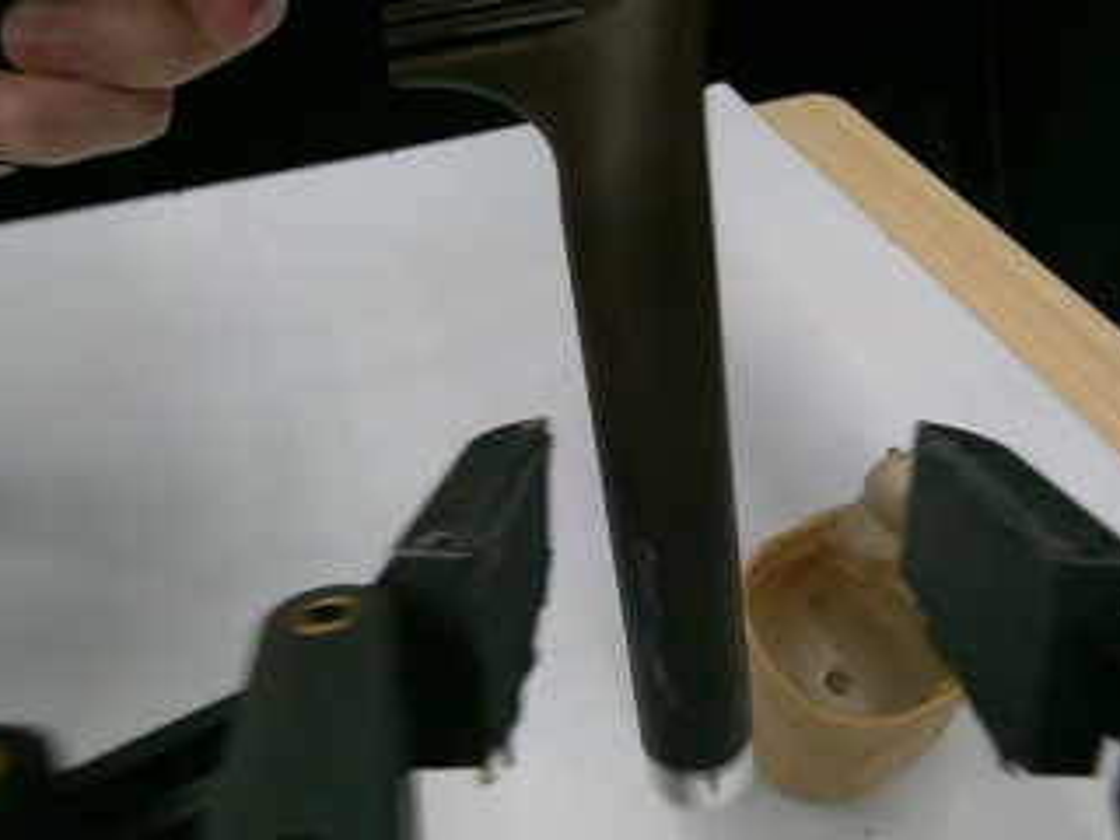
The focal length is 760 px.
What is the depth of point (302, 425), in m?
0.348
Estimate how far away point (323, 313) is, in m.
0.396
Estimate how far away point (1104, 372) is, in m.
0.418
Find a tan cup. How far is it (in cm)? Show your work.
Location: (859, 691)
Opposite edges: (809, 519), (873, 788)
Apparent size = √((873 - 809)² + (788 - 519)²) = 277 px
Physical size ≈ 8.6 cm
Depth = focal length · physical size / apparent size = 760 · 8.6 / 277 = 23.6 cm
